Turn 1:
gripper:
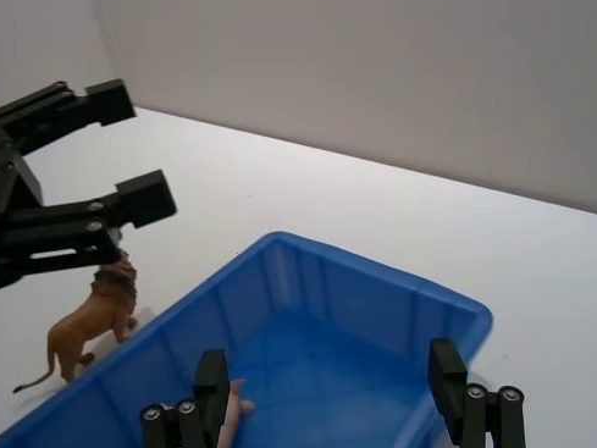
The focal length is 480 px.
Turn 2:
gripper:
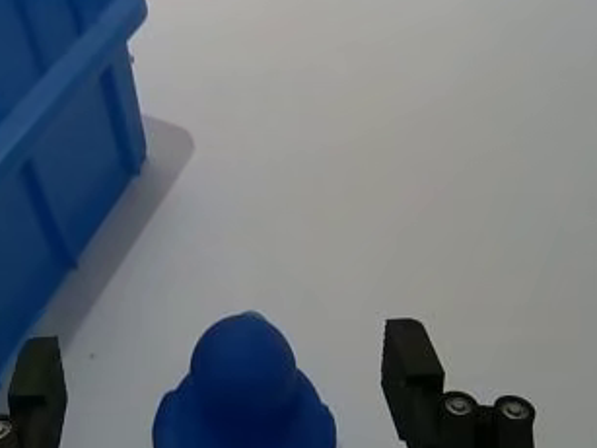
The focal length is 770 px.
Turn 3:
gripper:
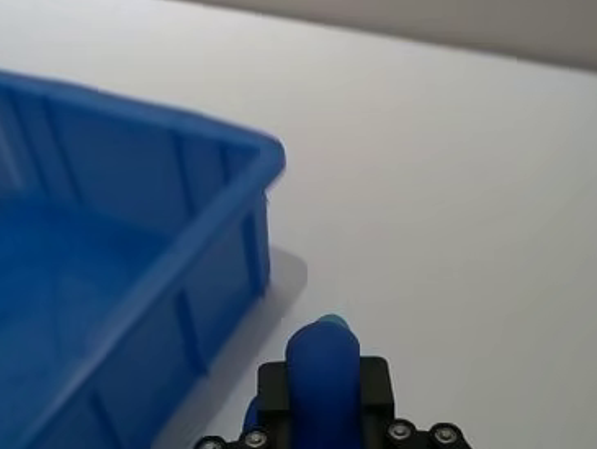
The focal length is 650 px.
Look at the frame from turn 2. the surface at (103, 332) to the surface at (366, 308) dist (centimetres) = 8.4
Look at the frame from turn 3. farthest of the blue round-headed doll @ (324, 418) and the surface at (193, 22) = surface at (193, 22)
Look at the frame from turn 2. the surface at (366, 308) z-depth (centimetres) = 25.0
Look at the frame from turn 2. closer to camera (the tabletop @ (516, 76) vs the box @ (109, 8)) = box
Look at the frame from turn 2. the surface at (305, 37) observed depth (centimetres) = 34.2
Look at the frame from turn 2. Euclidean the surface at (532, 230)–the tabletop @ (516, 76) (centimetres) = 8.0
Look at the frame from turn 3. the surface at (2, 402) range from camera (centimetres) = 25.5
